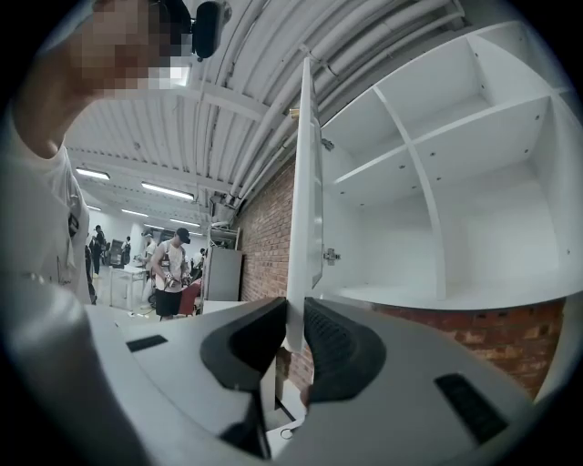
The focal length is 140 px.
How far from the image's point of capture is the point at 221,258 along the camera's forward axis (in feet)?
6.592

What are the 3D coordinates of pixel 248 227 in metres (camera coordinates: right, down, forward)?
(-0.825, -0.033, 2.419)

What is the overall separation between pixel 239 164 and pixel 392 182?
241.4cm

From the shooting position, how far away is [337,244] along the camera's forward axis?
1.374 feet

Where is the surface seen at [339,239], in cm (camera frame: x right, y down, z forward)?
(14.6, 3.2, 42.9)

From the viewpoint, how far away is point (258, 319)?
0.073m

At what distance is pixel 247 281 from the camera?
6.329 feet

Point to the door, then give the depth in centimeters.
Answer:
(305,181), 12.3 centimeters

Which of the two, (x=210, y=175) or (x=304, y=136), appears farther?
(x=210, y=175)

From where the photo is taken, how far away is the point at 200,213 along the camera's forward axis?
3.634 meters

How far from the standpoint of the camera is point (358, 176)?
34.6 cm

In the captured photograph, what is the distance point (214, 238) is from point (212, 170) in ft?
4.475

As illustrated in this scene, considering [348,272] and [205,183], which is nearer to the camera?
[348,272]

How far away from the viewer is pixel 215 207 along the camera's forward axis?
10.918 feet

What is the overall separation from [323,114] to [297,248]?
1.359m

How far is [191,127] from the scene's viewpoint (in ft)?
4.373

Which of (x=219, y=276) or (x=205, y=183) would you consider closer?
(x=219, y=276)

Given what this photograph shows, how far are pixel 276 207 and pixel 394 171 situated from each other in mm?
1319
